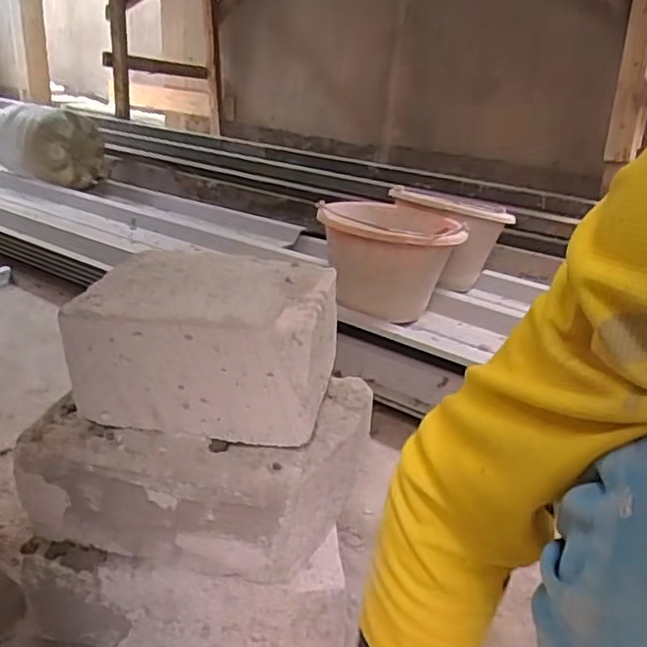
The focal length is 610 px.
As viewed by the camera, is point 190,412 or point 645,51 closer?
point 190,412

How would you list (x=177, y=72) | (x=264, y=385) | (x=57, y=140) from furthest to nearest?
(x=177, y=72)
(x=57, y=140)
(x=264, y=385)

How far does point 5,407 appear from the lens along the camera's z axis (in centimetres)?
87.9

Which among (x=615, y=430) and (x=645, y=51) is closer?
(x=615, y=430)

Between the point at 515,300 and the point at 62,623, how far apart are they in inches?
34.89

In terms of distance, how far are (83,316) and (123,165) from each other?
1535 mm

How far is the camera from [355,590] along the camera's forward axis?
63.0cm

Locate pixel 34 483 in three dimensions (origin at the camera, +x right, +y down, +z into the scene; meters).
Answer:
(-0.237, 0.132, 0.504)

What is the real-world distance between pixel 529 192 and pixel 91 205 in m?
1.064

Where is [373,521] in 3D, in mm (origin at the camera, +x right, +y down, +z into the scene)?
(59, 231, 718)

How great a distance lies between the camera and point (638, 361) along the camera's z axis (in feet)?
0.549

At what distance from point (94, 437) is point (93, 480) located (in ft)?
0.110

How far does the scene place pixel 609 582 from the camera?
0.519 ft

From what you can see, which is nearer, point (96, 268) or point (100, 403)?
point (100, 403)

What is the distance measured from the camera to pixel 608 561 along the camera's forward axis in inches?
6.34

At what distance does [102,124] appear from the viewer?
6.513ft

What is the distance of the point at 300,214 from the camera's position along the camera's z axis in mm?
1554

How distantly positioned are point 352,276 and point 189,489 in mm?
537

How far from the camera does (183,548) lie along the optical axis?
497mm

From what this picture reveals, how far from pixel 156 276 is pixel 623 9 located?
142.6 centimetres

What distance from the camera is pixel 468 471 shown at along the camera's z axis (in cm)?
27.1

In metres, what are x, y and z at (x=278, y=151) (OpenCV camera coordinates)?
(-0.125, -0.483, 1.721)

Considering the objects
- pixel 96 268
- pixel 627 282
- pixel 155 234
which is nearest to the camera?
pixel 627 282
